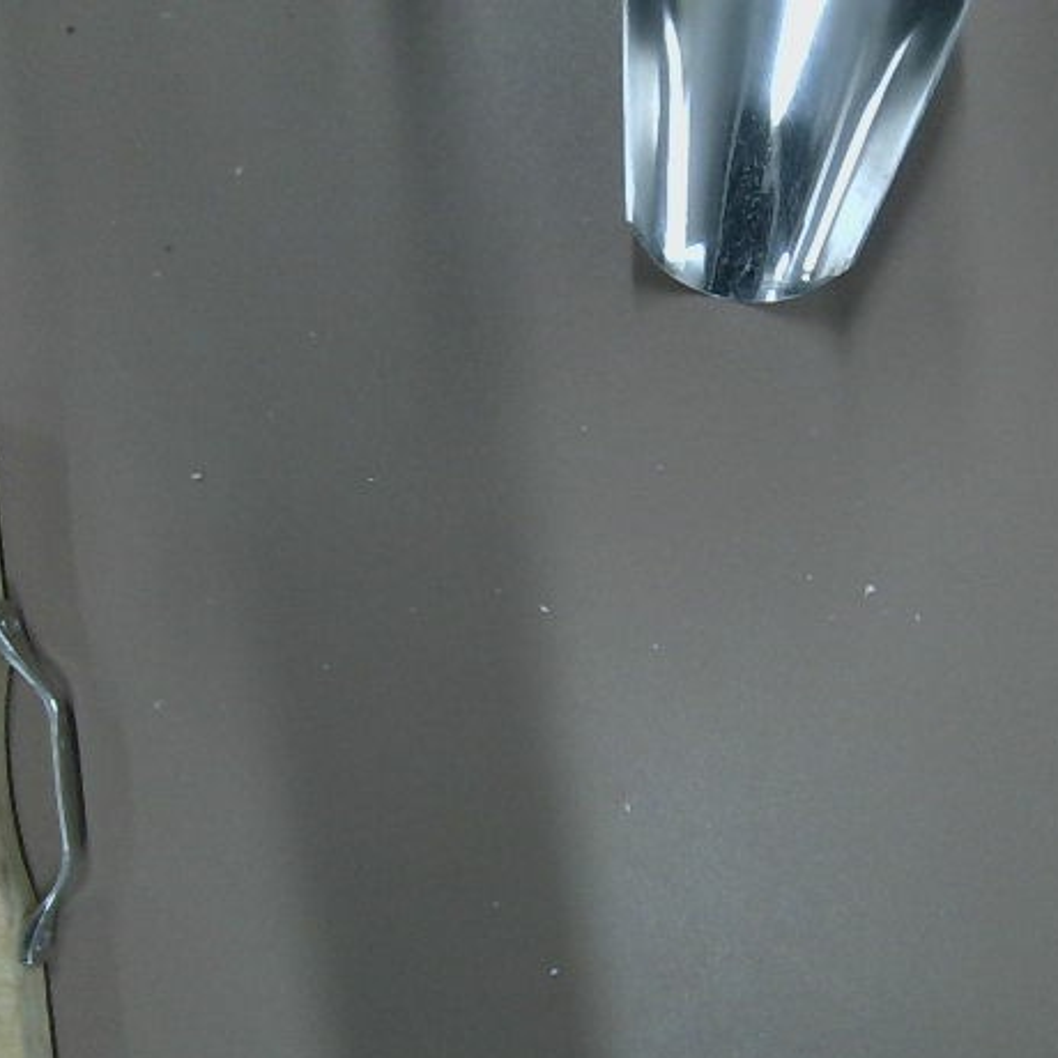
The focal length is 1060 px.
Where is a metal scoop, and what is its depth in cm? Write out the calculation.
Position in the image: (773, 113)
Opposite edges: (626, 150), (902, 150)
Apparent span = 902 - 626 = 276 px
Physical span: about 7.9 cm
Depth = focal length * physical span / apparent span = 1060 * 7.9 / 276 = 30.3 cm
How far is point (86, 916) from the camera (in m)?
0.349
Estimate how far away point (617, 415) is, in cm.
33.3
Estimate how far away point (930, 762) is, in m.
0.338
